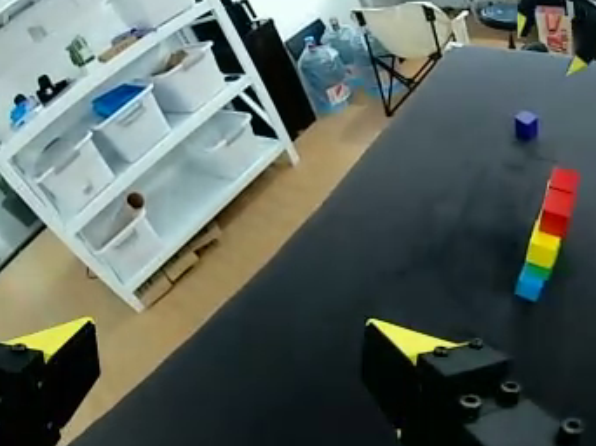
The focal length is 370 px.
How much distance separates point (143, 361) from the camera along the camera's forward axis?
52.70 inches

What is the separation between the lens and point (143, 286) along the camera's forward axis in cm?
159.4

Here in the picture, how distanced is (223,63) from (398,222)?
153.9 centimetres

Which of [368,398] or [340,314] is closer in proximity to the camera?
[368,398]

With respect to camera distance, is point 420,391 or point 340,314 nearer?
point 420,391

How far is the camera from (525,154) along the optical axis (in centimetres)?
48.6

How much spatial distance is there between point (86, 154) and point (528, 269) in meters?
1.371

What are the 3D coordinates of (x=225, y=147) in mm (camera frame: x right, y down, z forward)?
(-327, -347, 1630)

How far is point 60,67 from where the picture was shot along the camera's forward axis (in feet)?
4.325

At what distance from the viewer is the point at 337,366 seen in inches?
15.25

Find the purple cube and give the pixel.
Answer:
(523, 126)

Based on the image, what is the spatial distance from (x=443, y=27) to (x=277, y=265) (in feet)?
4.651

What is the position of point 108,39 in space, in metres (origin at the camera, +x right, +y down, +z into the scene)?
(-0.886, -0.890, 1.437)

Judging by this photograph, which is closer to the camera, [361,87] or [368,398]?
[368,398]

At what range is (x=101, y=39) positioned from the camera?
1.414 m

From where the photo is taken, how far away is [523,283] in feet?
1.119

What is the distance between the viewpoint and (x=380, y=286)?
44.1 centimetres

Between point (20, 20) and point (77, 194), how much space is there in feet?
2.943
